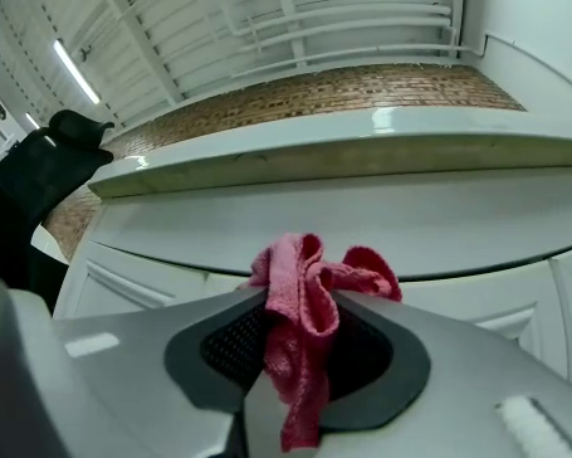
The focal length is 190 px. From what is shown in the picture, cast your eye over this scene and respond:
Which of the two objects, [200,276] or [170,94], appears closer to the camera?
[200,276]

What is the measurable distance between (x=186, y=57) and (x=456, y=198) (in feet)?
8.940

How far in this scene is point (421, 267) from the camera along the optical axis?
115 millimetres

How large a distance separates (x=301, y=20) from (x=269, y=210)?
2034 mm

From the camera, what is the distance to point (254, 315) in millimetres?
92

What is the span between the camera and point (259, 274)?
0.113 m

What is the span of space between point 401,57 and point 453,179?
6.562ft

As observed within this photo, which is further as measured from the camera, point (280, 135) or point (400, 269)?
point (280, 135)

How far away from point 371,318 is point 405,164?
0.435 ft

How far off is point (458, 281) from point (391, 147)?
0.112 metres

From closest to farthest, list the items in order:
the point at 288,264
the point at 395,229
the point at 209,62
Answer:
the point at 288,264 → the point at 395,229 → the point at 209,62

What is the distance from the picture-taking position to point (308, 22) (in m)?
1.078

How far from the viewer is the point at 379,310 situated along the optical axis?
0.078 m

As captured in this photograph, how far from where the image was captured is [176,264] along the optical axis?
0.183 m

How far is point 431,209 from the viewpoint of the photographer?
0.128 m

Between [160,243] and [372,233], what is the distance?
0.714 feet

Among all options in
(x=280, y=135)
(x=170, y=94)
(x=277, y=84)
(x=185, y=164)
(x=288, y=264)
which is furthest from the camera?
(x=170, y=94)

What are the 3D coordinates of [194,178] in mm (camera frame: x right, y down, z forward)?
(-106, -55, 202)

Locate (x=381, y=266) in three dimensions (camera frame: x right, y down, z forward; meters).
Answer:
(0.056, 0.024, 0.106)

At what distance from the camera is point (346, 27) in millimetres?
1048

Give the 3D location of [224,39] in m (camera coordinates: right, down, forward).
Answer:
(-0.689, -1.899, 1.326)

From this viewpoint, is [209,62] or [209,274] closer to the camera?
[209,274]

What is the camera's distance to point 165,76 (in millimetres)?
1725
